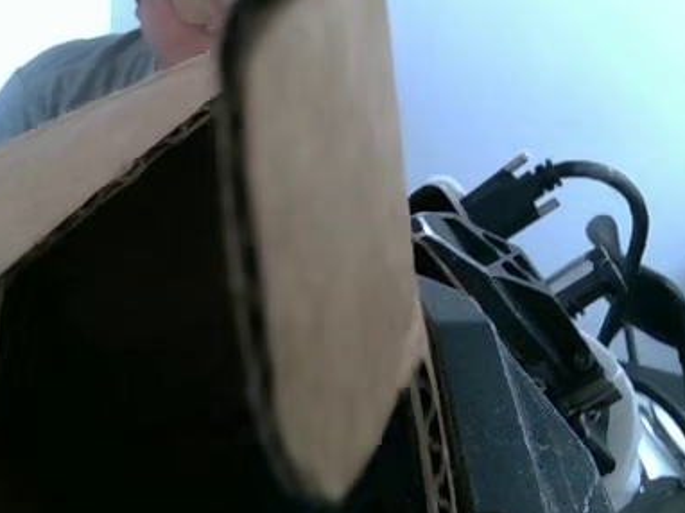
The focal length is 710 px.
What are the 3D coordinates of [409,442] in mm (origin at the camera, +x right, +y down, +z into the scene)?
(6, 17, 66)

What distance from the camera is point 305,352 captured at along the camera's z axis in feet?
0.197

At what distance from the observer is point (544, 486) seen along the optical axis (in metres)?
0.064

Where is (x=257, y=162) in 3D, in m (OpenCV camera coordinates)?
(-0.007, -0.007, 0.054)

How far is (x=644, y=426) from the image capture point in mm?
284

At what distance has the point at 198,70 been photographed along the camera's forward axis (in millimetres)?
76

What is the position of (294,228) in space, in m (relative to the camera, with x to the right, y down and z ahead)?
(-0.004, -0.002, 0.059)

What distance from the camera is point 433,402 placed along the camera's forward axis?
2.71 inches

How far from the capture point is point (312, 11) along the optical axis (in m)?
0.061

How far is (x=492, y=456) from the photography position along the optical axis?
65 millimetres

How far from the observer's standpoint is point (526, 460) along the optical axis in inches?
2.57

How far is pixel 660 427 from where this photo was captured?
295mm
